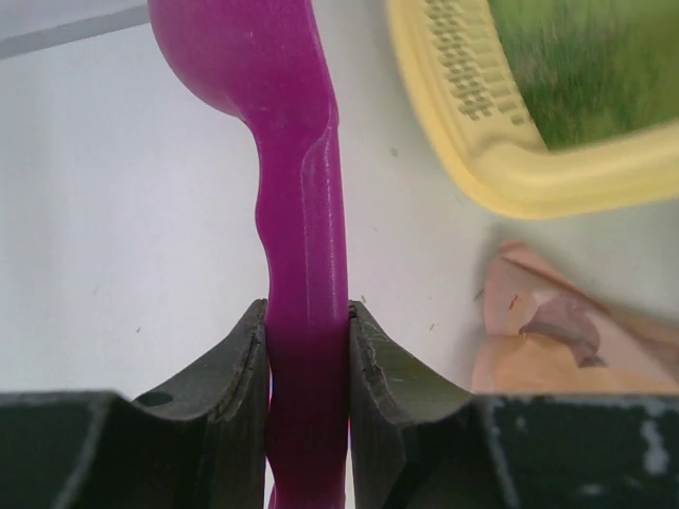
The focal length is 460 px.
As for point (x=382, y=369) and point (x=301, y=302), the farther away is point (x=301, y=302).
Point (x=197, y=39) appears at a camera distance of 11.7 centimeters.
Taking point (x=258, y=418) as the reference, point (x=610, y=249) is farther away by 29.9 centimeters.
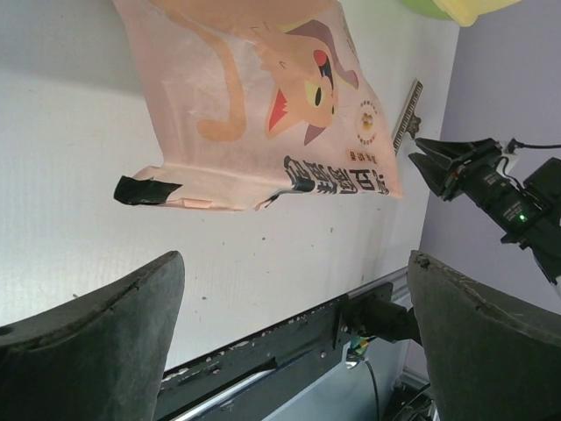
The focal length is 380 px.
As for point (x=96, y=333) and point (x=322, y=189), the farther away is point (x=322, y=189).
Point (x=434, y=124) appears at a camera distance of 74.0 centimeters.
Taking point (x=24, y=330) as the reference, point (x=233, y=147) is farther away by 11.6 centimeters.
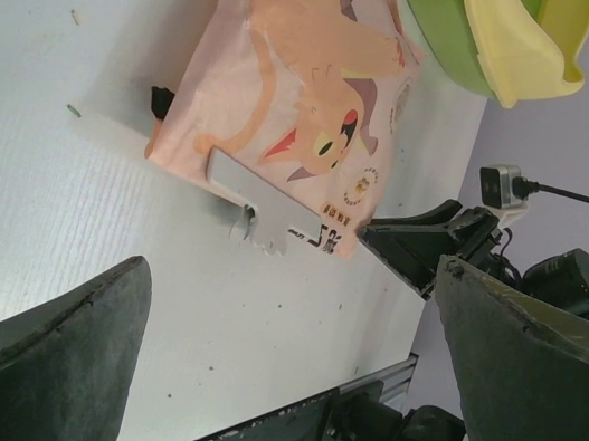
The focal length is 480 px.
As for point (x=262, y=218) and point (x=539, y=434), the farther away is point (x=262, y=218).
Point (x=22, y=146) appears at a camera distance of 20.6 centimeters.
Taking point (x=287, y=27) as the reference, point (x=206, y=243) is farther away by 5.0 centimeters.
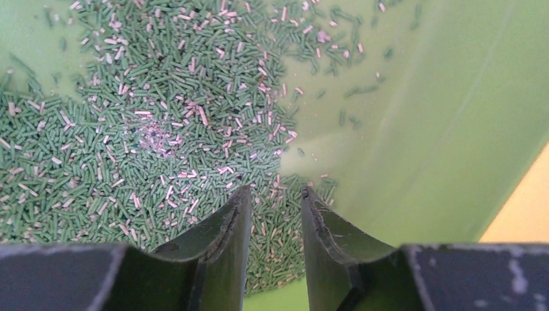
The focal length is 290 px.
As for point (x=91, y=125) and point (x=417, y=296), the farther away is point (x=91, y=125).
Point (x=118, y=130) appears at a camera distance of 15.7 centimeters.
